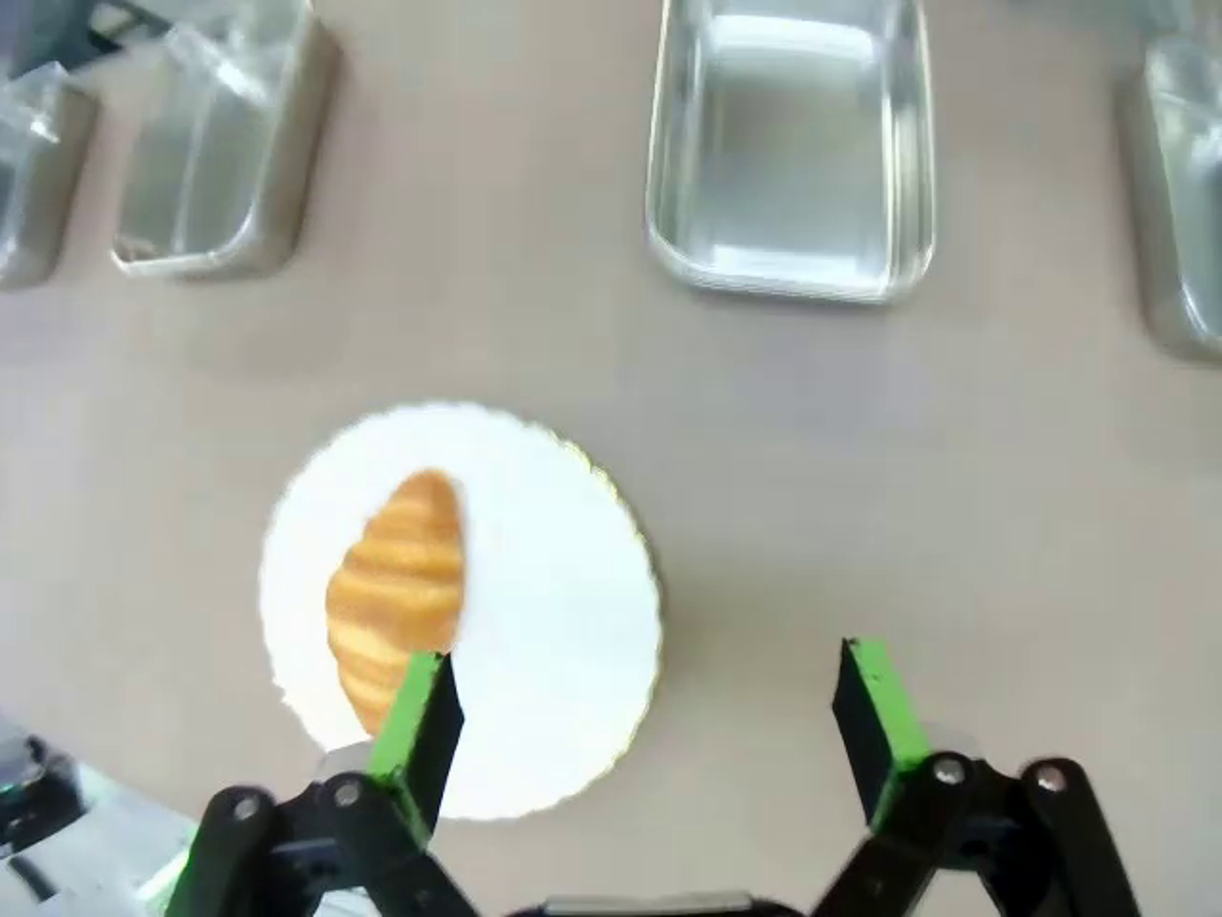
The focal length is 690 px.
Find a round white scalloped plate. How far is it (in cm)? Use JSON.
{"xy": [558, 648], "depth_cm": 33.4}
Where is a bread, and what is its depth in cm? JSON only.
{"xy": [396, 587], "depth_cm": 32.1}
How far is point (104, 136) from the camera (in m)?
0.40
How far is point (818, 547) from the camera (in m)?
0.32
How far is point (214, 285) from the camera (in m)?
0.38
